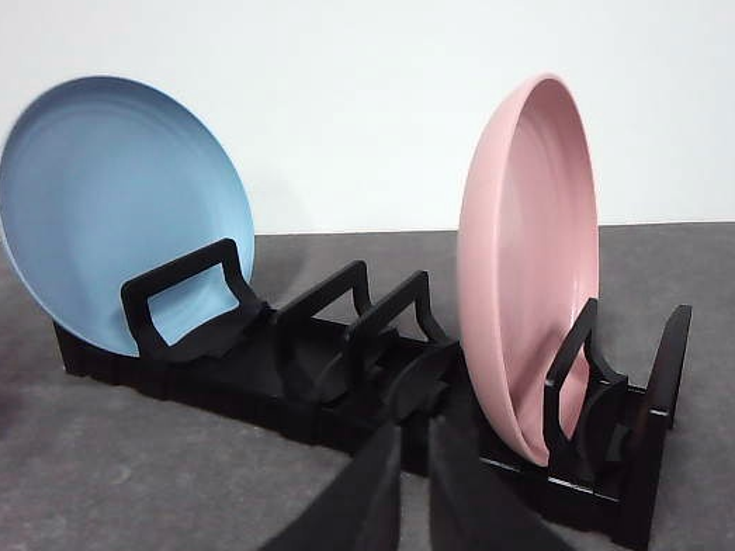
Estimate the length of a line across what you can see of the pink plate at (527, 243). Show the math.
Actual span ≈ 17.0 cm
Edge pixels: (527, 82), (527, 458)
Apparent span = 458 - 82 = 376 px
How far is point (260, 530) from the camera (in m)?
0.317
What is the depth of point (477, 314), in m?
0.263
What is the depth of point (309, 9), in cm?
66.1
